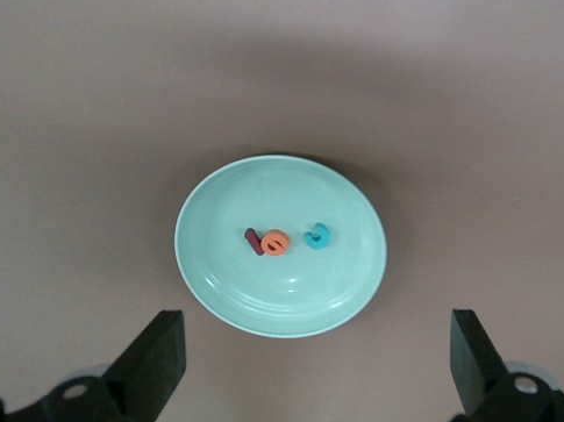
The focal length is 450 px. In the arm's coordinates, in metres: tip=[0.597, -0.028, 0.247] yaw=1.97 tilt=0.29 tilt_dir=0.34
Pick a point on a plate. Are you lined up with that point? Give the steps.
Plate: pixel (287, 301)
Going straight down, the gripper lands at: (340, 113)
Gap right in the image ~ -0.058 m
Gap up in the image ~ -0.195 m
Image right, in the arm's axes = (cos(yaw), sin(yaw)) = (cos(1.97), sin(1.97)) = (-0.389, 0.921)
Image up, in the arm's axes = (-sin(yaw), cos(yaw)) = (-0.921, -0.389)
Move = gap right * image right + gap up * image up = -0.058 * (-0.389, 0.921) + (-0.195) * (-0.921, -0.389) = (0.202, 0.022) m
Target = tip + move = (0.597, -0.028) + (0.202, 0.022) = (0.799, -0.006) m
Length of the move = sqrt(0.202**2 + 0.022**2) = 0.203 m
Lined up (within 0.02 m)? 0.203 >= 0.02, so no
